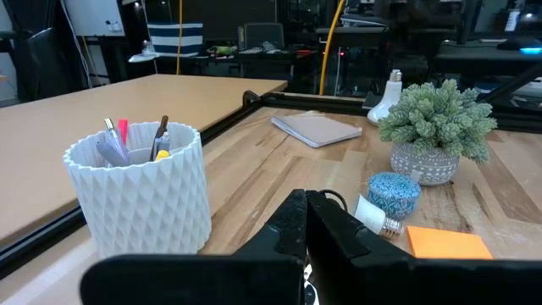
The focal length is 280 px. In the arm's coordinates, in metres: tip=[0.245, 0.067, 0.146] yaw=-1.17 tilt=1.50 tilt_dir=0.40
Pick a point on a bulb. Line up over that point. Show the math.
Bulb: at (384, 225)
Going straight down, the gripper lands: below the picture
Offset right in the picture: about 0.116 m
Offset up in the picture: about 0.161 m
Picture right, in the arm's axes = (cos(yaw), sin(yaw)) = (cos(-1.17), sin(-1.17)) = (0.390, -0.921)
Picture up, in the arm's axes = (-sin(yaw), cos(yaw)) = (0.921, 0.390)
Move = offset right * picture right + offset up * picture up = 0.116 * (0.390, -0.921) + 0.161 * (0.921, 0.390) = (0.194, -0.044) m
Target = tip + move = (0.245, 0.067) + (0.194, -0.044) = (0.439, 0.023) m
Distance to move = sqrt(0.194^2 + (-0.044)^2) = 0.199 m
Lined up to begin with (within 0.02 m)? 0.199 >= 0.02, so no
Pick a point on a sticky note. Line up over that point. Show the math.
Sticky note: at (435, 244)
Going straight down, the gripper lands: below the picture
Offset right in the picture: about 0.164 m
Offset up in the picture: about 0.138 m
Picture right, in the arm's axes = (cos(yaw), sin(yaw)) = (cos(-1.17), sin(-1.17)) = (0.390, -0.921)
Picture up, in the arm's axes = (-sin(yaw), cos(yaw)) = (0.921, 0.390)
Move = offset right * picture right + offset up * picture up = 0.164 * (0.390, -0.921) + 0.138 * (0.921, 0.390) = (0.191, -0.097) m
Target = tip + move = (0.245, 0.067) + (0.191, -0.097) = (0.436, -0.030) m
Distance to move = sqrt(0.191^2 + (-0.097)^2) = 0.214 m
Lined up to begin with (within 0.02 m)? 0.214 >= 0.02, so no
